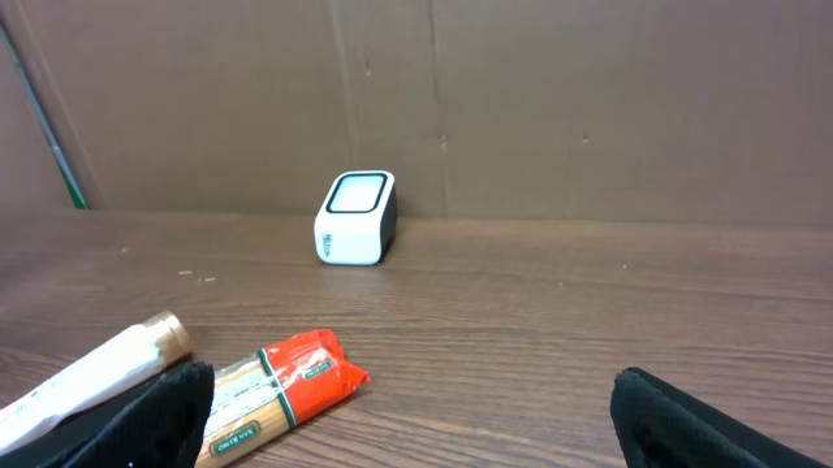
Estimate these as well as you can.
In reality, the white barcode scanner located at [357, 213] is 0.106 meters wide.
Between the spaghetti bag located at [288, 382] and the white barcode scanner located at [357, 213], the one more in the foreground is the spaghetti bag.
